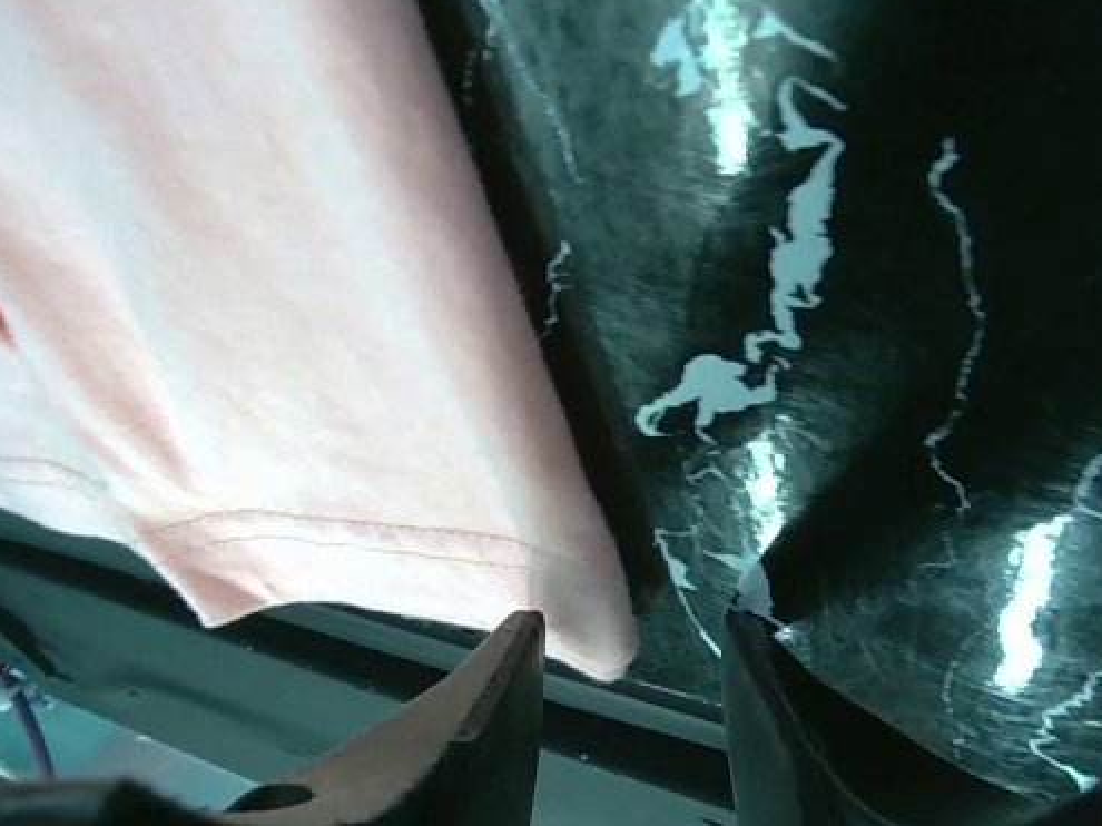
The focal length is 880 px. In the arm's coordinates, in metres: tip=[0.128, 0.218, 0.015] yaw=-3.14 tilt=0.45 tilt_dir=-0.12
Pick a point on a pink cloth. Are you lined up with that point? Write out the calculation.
Pink cloth: pixel (228, 339)
Spot straight below the gripper: (638, 617)
Offset right in the picture: about -0.079 m
Offset up in the picture: about 0.033 m
Picture right, in the arm's axes = (cos(yaw), sin(yaw)) = (cos(-3.14), sin(-3.14)) = (-1.000, -0.002)
Picture up, in the arm's axes = (-sin(yaw), cos(yaw)) = (0.002, -1.000)
Move = offset right * picture right + offset up * picture up = -0.079 * (-1.000, -0.002) + 0.033 * (0.002, -1.000) = (0.079, -0.033) m
New position = tip + move = (0.128, 0.218) + (0.079, -0.033) = (0.207, 0.185) m
Length of the move = sqrt(0.079^2 + (-0.033)^2) = 0.086 m
Lined up (within 0.02 m)? 0.086 >= 0.02, so no
